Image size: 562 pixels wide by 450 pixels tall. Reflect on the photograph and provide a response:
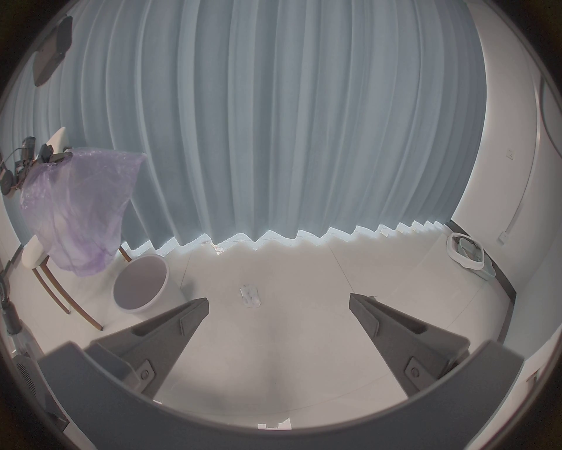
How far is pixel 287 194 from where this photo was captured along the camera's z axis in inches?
27.04

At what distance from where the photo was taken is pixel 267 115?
1.625 feet

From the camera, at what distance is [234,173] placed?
0.631 m

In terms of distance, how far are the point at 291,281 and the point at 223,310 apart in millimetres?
306

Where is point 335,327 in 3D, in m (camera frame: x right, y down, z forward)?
(0.200, 0.366, 0.463)

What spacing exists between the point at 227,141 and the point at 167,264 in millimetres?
507

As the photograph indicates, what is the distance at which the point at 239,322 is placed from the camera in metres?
0.484

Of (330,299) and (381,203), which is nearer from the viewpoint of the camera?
(330,299)

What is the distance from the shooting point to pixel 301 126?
489 millimetres

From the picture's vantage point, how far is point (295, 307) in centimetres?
53.6

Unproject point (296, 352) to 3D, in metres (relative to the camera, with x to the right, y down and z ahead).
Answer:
(0.053, 0.413, 0.402)

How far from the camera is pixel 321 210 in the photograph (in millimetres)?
756

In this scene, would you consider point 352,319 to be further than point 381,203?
No

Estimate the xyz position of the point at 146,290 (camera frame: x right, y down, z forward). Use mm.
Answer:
(-518, 253, 441)

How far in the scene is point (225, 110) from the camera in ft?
1.552

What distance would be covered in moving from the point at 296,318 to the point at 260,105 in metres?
0.781

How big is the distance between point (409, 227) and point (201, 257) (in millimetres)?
1384

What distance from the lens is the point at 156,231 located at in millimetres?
668

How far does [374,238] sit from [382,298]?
1.377ft

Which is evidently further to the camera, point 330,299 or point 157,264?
point 330,299

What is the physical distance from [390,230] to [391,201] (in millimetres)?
268
